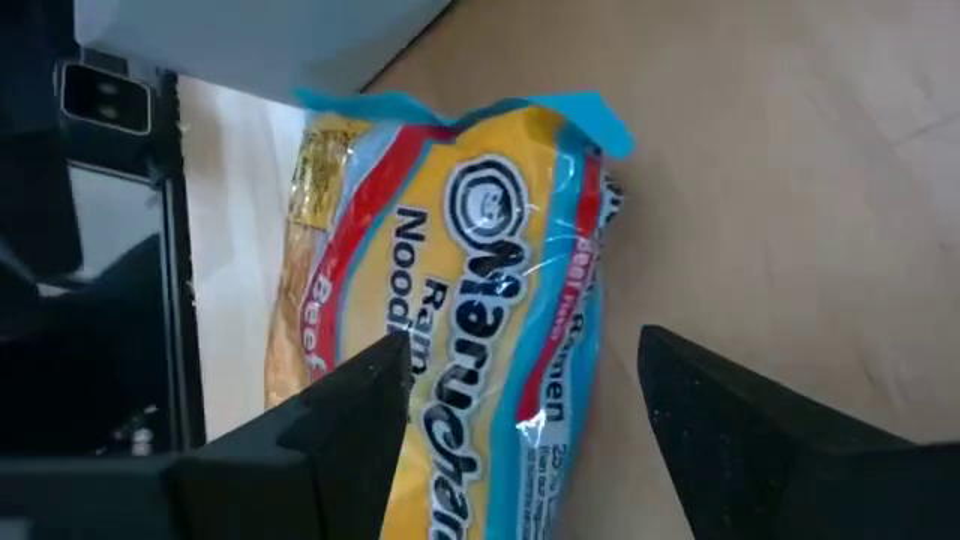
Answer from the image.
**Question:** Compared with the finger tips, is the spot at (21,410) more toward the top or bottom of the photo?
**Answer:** bottom

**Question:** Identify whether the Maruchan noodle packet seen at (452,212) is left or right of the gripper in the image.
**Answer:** left

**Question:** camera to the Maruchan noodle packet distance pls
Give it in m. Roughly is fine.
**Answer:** 0.11 m

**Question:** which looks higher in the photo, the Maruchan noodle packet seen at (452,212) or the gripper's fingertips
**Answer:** the Maruchan noodle packet seen at (452,212)

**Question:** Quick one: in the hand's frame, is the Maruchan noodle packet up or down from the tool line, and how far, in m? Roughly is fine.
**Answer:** 0.03 m up

